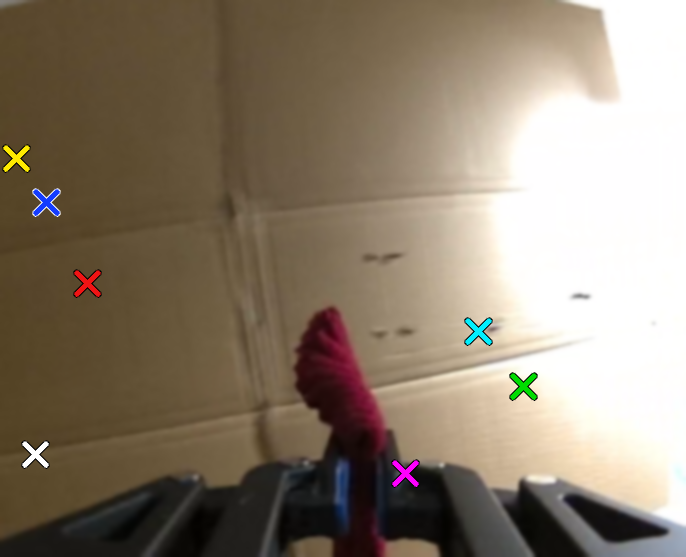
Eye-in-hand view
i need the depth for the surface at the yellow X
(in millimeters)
375 millimetres
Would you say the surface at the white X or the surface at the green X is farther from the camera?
the surface at the green X
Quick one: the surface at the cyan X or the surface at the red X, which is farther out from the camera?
the surface at the cyan X
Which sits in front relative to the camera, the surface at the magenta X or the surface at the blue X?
the surface at the magenta X
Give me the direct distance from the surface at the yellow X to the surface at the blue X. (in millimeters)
54 millimetres
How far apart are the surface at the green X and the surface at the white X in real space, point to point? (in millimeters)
472 millimetres
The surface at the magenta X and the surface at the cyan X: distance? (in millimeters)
402 millimetres
